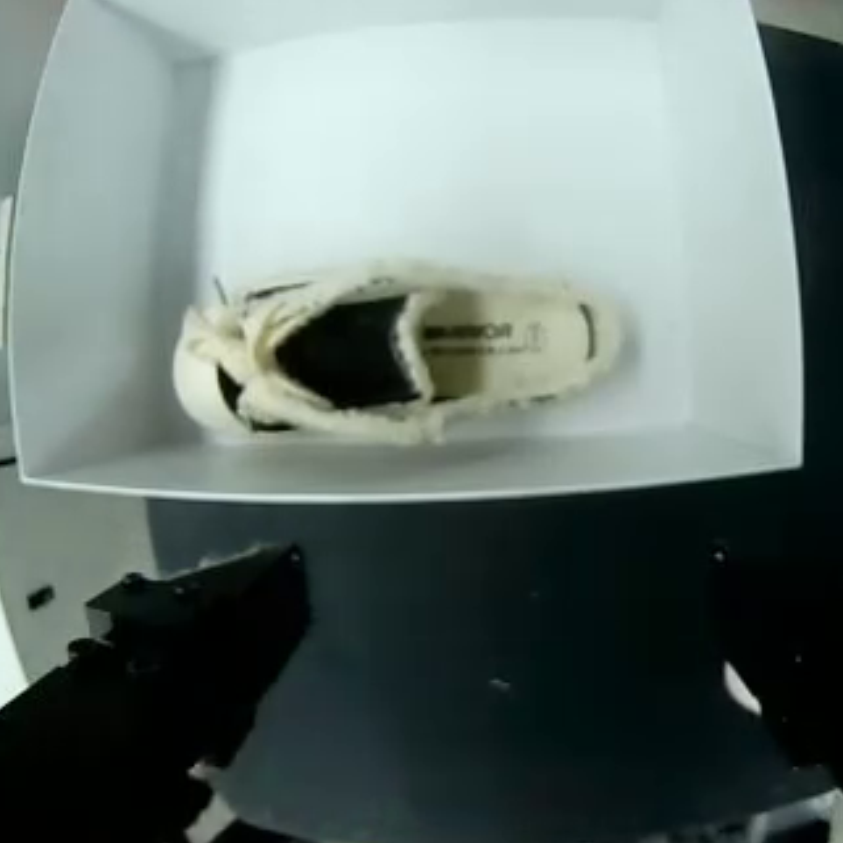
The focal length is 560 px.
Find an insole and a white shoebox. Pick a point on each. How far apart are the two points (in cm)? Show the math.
Insole: pixel (508, 345), depth ≈ 31.6 cm
White shoebox: pixel (497, 72), depth ≈ 33.8 cm
Offset across the image ≈ 18.6 cm
Depth offset = 33.8 − 31.6 = 2.2 cm
Distance = √(offset across the image² + depth offset²) = √(18.6² + 2.2²) = 18.7 cm
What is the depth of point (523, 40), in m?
0.338
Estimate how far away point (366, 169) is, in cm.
33.8
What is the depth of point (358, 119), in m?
0.337
